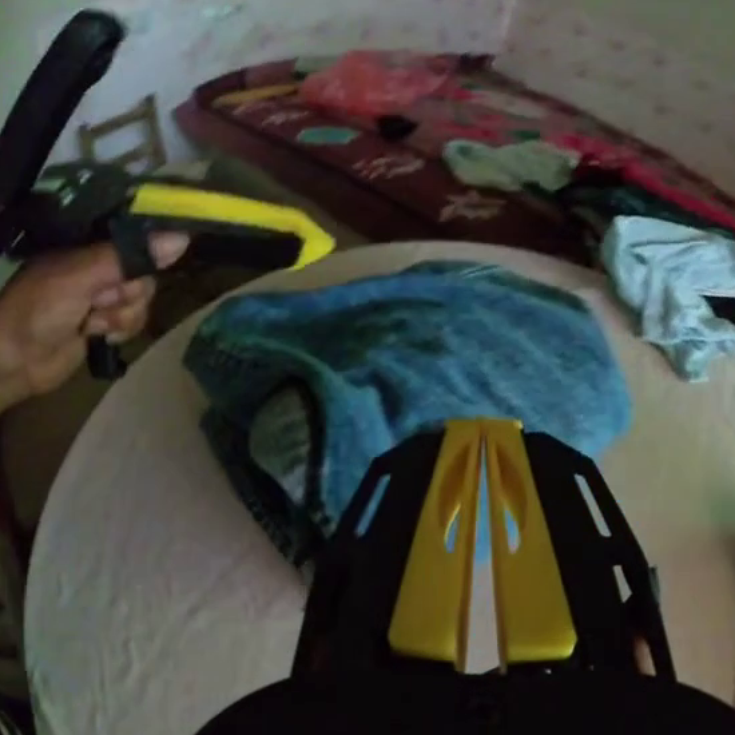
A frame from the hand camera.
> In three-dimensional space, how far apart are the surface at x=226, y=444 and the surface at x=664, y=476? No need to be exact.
47 centimetres.
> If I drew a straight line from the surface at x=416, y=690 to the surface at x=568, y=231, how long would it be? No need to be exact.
88 centimetres.
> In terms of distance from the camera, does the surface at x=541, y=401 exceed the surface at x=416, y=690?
Yes.
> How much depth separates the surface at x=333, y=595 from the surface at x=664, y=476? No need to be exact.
25 centimetres.
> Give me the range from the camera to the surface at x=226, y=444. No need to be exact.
35 centimetres.
